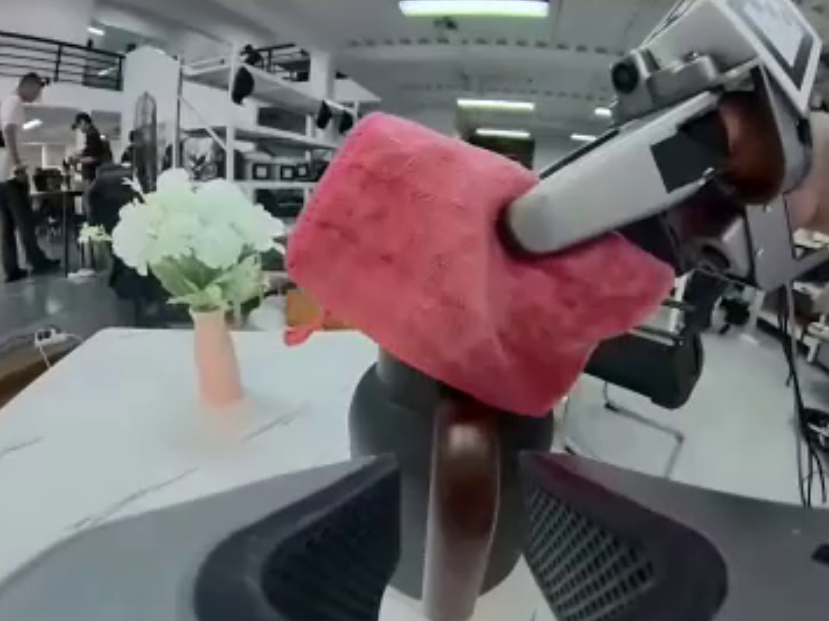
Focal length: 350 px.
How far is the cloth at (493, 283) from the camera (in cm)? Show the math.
True span ≈ 12.7 cm
Edge pixels: (327, 173), (591, 349)
Span in pixels = sqrt((591 - 327)^2 + (349 - 173)^2) = 317 px
Distance from the camera = focal length * true span / span in pixels = 350 * 12.7 / 317 = 14.0 cm
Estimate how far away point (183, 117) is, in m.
2.102
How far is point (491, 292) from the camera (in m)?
0.132
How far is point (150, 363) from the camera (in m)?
0.461
